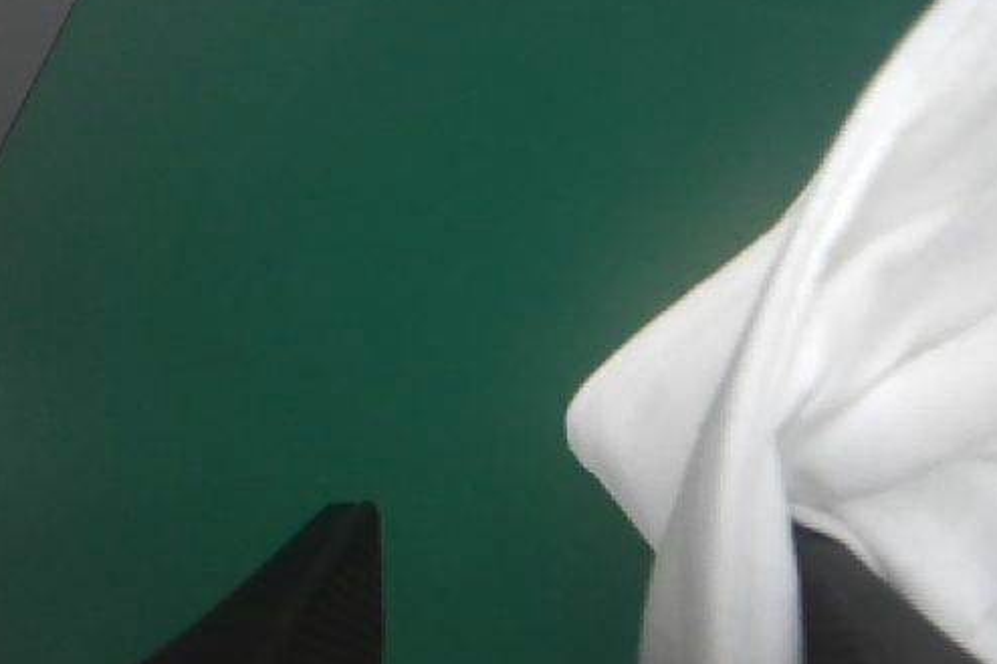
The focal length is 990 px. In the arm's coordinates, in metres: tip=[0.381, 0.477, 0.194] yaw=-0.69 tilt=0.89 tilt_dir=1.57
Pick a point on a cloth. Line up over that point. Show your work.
Cloth: at (993, 376)
Where the gripper would land: (845, 593)
Offset right in the picture: about 0.039 m
Offset up in the picture: about 0.030 m
Picture right, in the arm's axes = (cos(yaw), sin(yaw)) = (cos(-0.69), sin(-0.69)) = (0.771, -0.637)
Picture up, in the arm's axes = (-sin(yaw), cos(yaw)) = (0.637, 0.771)
Move = offset right * picture right + offset up * picture up = 0.039 * (0.771, -0.637) + 0.030 * (0.637, 0.771) = (0.049, -0.002) m
New position = tip + move = (0.381, 0.477) + (0.049, -0.002) = (0.430, 0.475) m
Distance to move = sqrt(0.049^2 + (-0.002)^2) = 0.049 m
Lined up to begin with (within 0.02 m)? 0.049 >= 0.02, so no
